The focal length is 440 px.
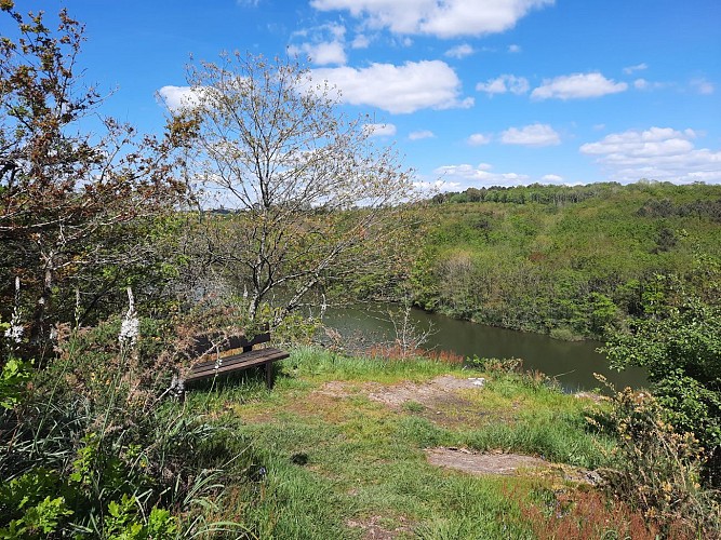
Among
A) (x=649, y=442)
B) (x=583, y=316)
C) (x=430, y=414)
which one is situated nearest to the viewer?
(x=649, y=442)

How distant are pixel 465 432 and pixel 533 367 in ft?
71.1

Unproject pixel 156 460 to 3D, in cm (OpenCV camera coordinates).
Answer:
(-117, 109, 254)

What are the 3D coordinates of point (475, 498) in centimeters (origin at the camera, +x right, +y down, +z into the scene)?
(82, 164, 319)

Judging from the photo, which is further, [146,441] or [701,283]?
[701,283]

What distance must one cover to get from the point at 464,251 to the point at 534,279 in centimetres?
1193

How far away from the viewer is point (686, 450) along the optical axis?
10.1 ft

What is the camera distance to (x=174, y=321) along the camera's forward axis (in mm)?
4164

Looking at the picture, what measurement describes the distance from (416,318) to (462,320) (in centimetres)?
411

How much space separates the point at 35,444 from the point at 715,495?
4372mm

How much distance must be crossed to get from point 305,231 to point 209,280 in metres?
2.06

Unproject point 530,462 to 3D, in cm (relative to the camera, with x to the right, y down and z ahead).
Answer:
(169, 192, 443)

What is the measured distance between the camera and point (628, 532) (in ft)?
8.91

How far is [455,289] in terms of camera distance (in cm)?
3959

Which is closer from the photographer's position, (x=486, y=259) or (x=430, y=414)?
(x=430, y=414)

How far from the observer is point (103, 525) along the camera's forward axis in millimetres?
1836

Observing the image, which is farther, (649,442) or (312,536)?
(649,442)

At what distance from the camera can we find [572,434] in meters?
5.07

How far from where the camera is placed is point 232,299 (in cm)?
805

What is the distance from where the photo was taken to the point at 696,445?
12.5 feet

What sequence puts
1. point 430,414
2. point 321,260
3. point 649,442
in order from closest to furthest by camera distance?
point 649,442
point 430,414
point 321,260

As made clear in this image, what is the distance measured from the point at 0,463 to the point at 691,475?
3.86m

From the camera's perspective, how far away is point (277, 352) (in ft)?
19.6
